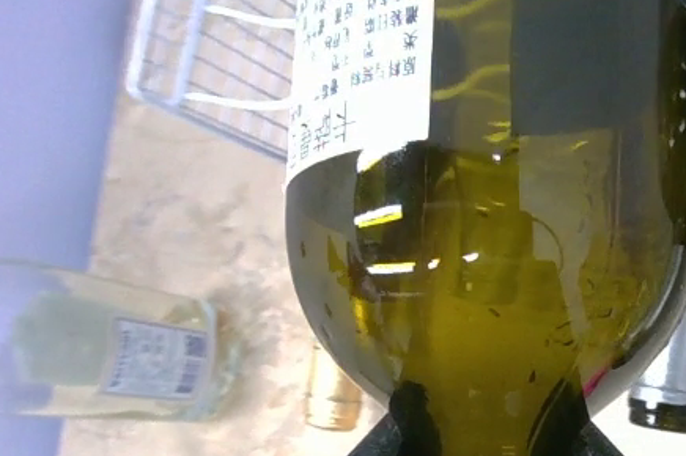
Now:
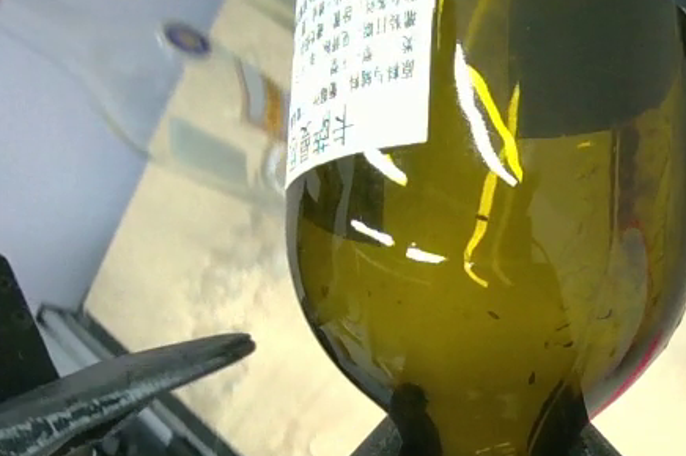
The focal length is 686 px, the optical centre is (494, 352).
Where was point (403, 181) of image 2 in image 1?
moved
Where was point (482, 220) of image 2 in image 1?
moved
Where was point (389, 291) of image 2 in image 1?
moved
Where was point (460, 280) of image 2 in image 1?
moved
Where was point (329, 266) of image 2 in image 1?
moved
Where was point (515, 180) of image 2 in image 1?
moved
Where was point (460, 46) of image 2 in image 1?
moved
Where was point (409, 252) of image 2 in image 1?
moved
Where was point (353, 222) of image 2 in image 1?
moved
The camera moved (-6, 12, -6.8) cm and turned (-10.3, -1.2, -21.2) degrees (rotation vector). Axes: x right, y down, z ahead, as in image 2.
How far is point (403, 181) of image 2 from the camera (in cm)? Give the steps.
Same point in image 1: it moved, so can't triangulate
Estimated depth ≈ 9.8 cm
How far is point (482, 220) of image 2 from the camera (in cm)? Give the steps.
Same point in image 1: it moved, so can't triangulate
Estimated depth ≈ 9.7 cm
